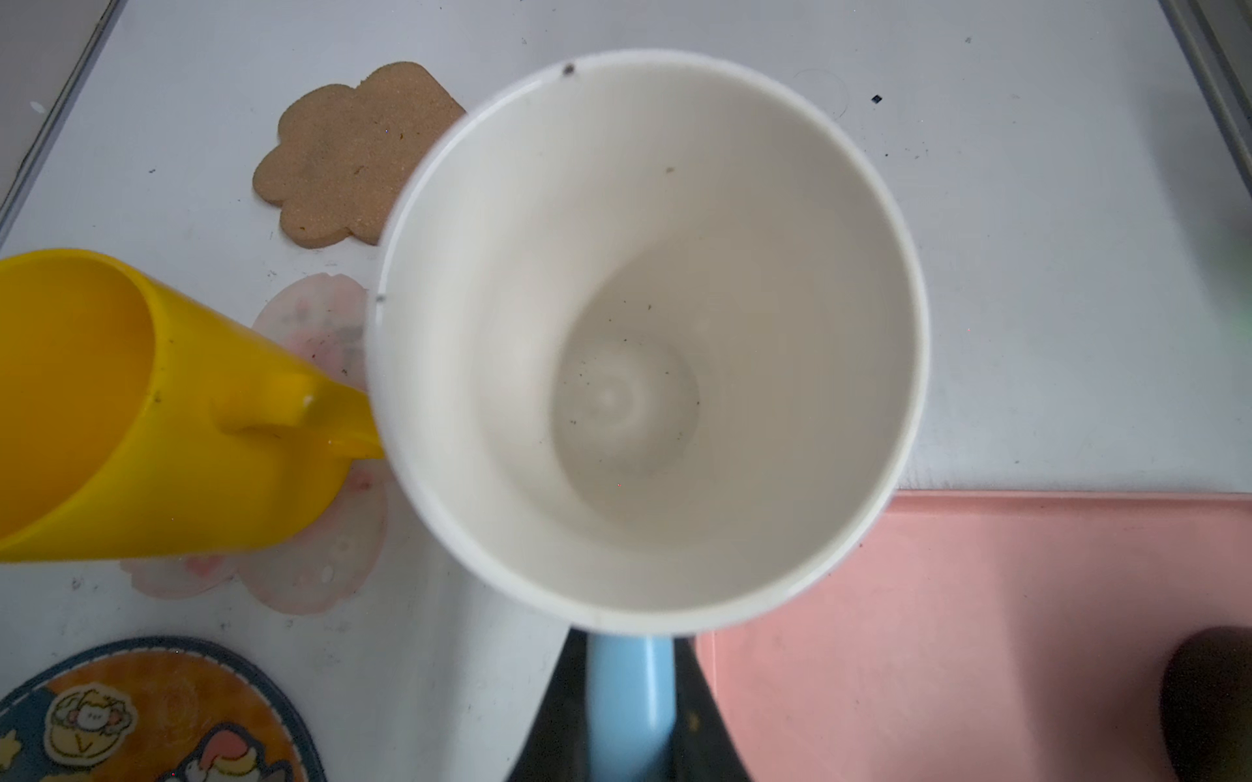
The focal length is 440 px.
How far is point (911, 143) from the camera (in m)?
0.258
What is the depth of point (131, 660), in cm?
18.4
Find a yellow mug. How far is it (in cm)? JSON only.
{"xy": [180, 441], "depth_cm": 12.0}
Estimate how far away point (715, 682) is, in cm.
17.7
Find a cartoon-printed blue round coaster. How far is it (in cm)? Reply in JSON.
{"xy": [158, 707], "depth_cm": 17.9}
